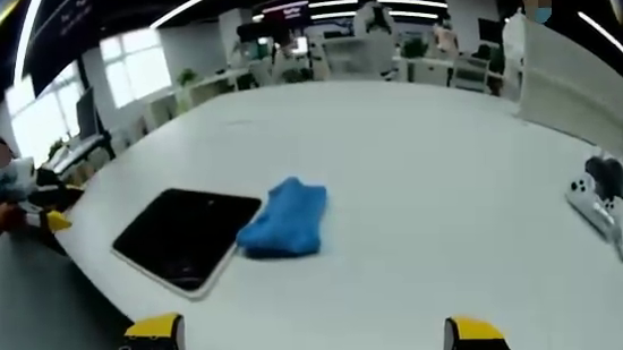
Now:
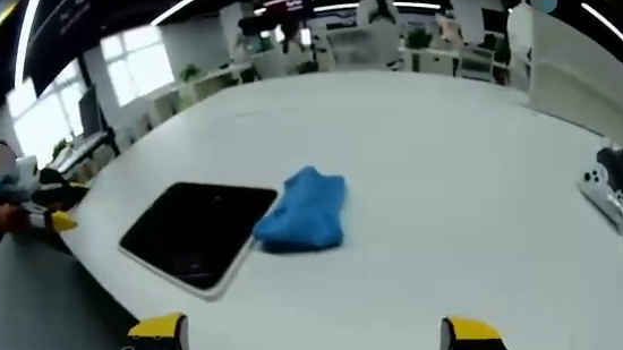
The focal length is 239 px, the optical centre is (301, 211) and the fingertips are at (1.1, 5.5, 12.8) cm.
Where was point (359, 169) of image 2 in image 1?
[343, 179]
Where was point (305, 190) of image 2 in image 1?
[288, 199]
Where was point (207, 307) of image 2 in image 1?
[194, 308]
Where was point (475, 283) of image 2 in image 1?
[453, 291]
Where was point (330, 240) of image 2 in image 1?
[307, 248]
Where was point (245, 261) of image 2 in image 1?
[228, 266]
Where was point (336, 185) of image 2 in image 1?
[319, 194]
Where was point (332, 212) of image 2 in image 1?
[312, 221]
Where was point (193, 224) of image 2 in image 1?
[183, 230]
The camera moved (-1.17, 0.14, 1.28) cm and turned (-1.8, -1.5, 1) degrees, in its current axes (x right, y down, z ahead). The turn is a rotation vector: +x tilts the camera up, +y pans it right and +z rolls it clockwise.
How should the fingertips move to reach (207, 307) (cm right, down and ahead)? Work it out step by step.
Same point in image 1: (194, 308)
Lens distortion: too large to triangulate
Estimated depth ≈ 19.9 cm
Right of the camera ≈ -8.8 cm
Down from the camera ≈ 9.0 cm
Offset = (right, down, depth) - fingertips = (-8.8, 9.0, 19.9) - (1.1, 5.5, 12.8) = (-9.9, 3.5, 7.1) cm
Is that point where the fingertips would close? no
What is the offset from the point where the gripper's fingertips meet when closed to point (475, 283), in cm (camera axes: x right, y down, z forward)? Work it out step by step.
Same point in image 1: (453, 291)
Lens distortion: too large to triangulate
Estimated depth ≈ 16.4 cm
Right of the camera ≈ 15.4 cm
Down from the camera ≈ 6.4 cm
Offset = (right, down, depth) - fingertips = (15.4, 6.4, 16.4) - (1.1, 5.5, 12.8) = (14.3, 0.9, 3.6) cm
Is that point where the fingertips would close? no
